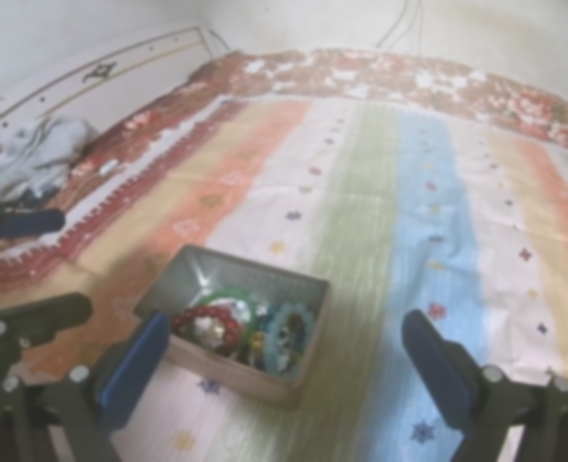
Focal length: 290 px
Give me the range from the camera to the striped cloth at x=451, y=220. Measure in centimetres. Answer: 34.1
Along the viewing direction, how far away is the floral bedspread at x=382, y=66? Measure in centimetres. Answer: 87.2
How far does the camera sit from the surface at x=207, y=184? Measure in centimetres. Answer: 45.8
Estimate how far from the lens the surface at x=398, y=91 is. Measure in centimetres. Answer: 74.8
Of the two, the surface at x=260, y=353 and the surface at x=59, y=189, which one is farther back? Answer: surface at x=59, y=189
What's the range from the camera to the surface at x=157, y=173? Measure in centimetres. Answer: 50.9
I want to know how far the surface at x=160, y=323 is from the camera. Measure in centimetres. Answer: 9.4
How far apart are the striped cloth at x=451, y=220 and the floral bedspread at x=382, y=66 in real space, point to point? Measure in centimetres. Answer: 79.7
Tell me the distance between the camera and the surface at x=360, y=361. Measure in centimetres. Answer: 22.7
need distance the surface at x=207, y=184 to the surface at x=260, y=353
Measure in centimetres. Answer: 30.4
